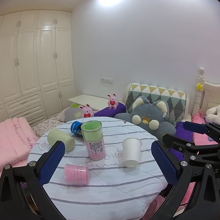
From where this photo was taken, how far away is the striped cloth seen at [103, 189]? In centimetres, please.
approx. 22.7 cm
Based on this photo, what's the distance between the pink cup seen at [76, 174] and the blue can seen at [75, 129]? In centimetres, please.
approx. 23.4 cm
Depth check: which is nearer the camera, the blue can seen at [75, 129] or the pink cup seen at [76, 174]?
the pink cup
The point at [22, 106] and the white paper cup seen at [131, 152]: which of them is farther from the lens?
the point at [22, 106]
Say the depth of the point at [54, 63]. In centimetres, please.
approx. 166.4 cm
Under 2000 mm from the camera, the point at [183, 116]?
yes
